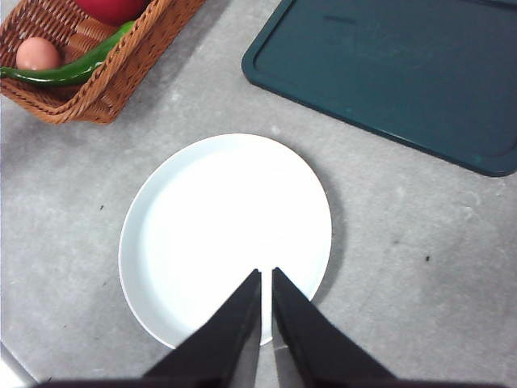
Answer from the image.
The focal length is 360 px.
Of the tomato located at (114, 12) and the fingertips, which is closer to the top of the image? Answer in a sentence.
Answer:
The tomato located at (114, 12) is nearer the top of the image than the fingertips.
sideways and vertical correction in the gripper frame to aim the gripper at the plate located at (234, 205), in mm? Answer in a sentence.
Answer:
The in-plane displacement from the gripper axis to the plate located at (234, 205) amounts to 27 millimeters left and 55 millimeters down.
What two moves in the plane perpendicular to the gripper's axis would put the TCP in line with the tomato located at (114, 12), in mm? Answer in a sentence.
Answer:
Aligning the claw with the tomato located at (114, 12) in the gripper's own frame takes 172 millimeters left and 113 millimeters up.
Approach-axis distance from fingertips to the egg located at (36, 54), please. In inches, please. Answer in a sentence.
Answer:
The forward distance from the fingertips along the gripper's pointing direction to the egg located at (36, 54) is 13.4 inches.
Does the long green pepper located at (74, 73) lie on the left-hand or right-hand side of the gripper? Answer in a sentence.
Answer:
Relative to my fingers, the long green pepper located at (74, 73) is on my left.
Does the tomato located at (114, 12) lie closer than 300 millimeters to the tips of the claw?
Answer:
Nope.
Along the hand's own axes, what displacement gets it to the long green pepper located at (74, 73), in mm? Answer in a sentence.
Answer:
The TCP reaches the long green pepper located at (74, 73) after a tool-frame translation of 207 millimeters left, 49 millimeters up and 314 millimeters forward.
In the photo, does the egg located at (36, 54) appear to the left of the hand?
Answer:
Yep.
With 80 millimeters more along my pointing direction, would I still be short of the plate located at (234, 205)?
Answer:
Yep.
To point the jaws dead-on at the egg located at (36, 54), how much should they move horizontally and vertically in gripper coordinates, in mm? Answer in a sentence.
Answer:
Aligning the claw with the egg located at (36, 54) in the tool frame takes 259 millimeters left and 69 millimeters up.
